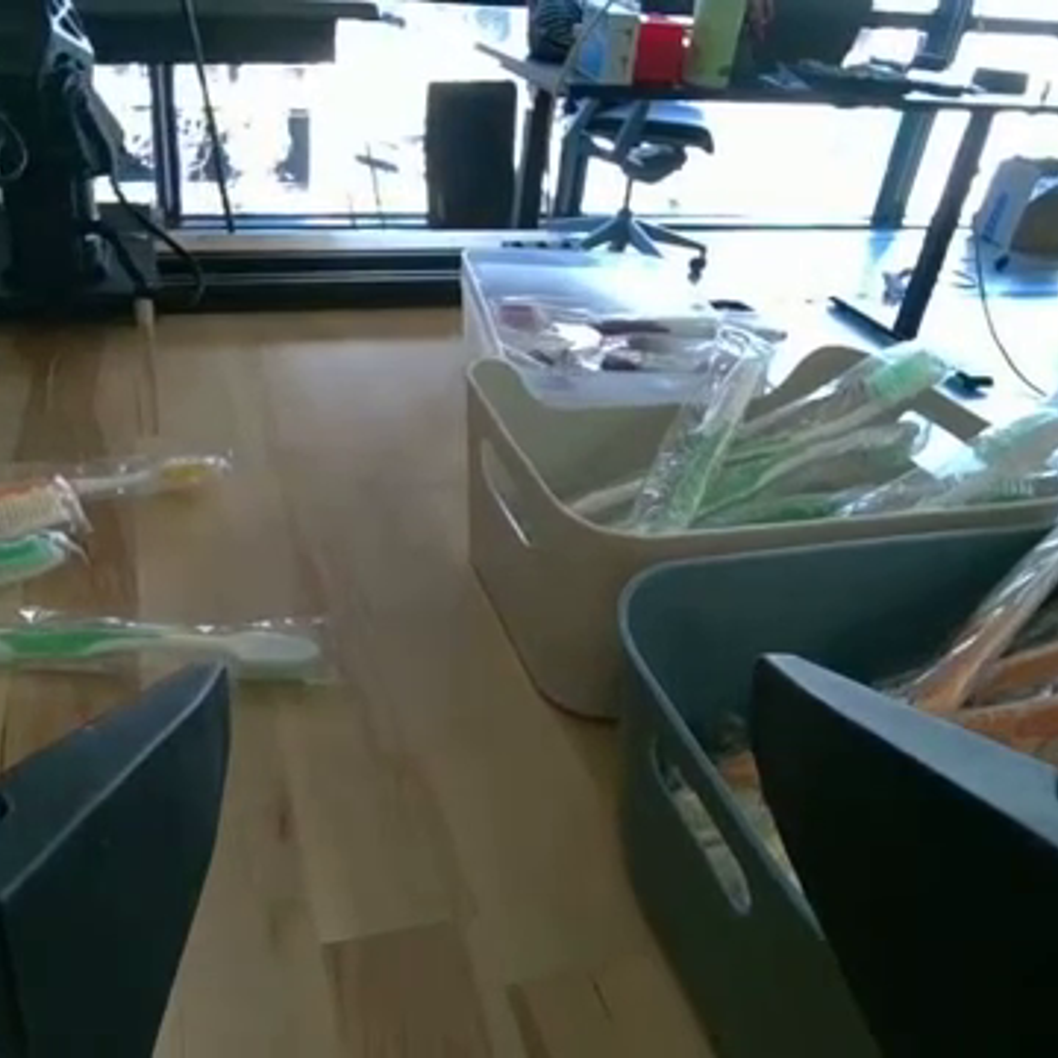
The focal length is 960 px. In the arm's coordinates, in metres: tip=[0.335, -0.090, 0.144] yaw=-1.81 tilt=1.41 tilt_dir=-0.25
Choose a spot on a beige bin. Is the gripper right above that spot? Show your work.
Beige bin: at (553, 562)
Going straight down, the gripper lands: below the image
Error right in the image ≈ 0.036 m
Error up in the image ≈ 0.172 m
Image right, in the arm's axes = (cos(yaw), sin(yaw)) = (cos(-1.81), sin(-1.81)) = (-0.237, -0.972)
Image up, in the arm's axes = (-sin(yaw), cos(yaw)) = (0.972, -0.237)
Move = error right · image right + error up · image up = 0.036 · (-0.237, -0.972) + 0.172 · (0.972, -0.237) = (0.159, -0.076) m
Goal = tip + move = (0.335, -0.090) + (0.159, -0.076) = (0.494, -0.166) m
Length of the move = √(0.159² + (-0.076)²) = 0.176 m
Lined up (within 0.02 m)? 0.176 ≥ 0.02, so no
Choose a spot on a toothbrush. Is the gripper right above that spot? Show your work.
Toothbrush: at (271, 650)
Going straight down, the gripper lands: below the image
Error right in the image ≈ -0.056 m
Error up in the image ≈ 0.186 m
Image right, in the arm's axes = (cos(yaw), sin(yaw)) = (cos(-1.81), sin(-1.81)) = (-0.237, -0.972)
Image up, in the arm's axes = (-sin(yaw), cos(yaw)) = (0.972, -0.237)
Move = error right · image right + error up · image up = -0.056 · (-0.237, -0.972) + 0.186 · (0.972, -0.237) = (0.194, 0.010) m
Goal = tip + move = (0.335, -0.090) + (0.194, 0.010) = (0.529, -0.080) m
Length of the move = √(0.194² + 0.010²) = 0.194 m
Lined up (within 0.02 m)? 0.194 ≥ 0.02, so no
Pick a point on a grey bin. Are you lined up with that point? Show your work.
Grey bin: at (859, 603)
Going straight down, the gripper lands: below the image
Error right in the image ≈ 0.130 m
Error up in the image ≈ 0.158 m
Image right, in the arm's axes = (cos(yaw), sin(yaw)) = (cos(-1.81), sin(-1.81)) = (-0.237, -0.972)
Image up, in the arm's axes = (-sin(yaw), cos(yaw)) = (0.972, -0.237)
Move = error right · image right + error up · image up = 0.130 · (-0.237, -0.972) + 0.158 · (0.972, -0.237) = (0.123, -0.164) m
Goal = tip + move = (0.335, -0.090) + (0.123, -0.164) = (0.458, -0.254) m
Length of the move = √(0.123² + (-0.164)²) = 0.205 m
Lined up (within 0.02 m)? 0.205 ≥ 0.02, so no
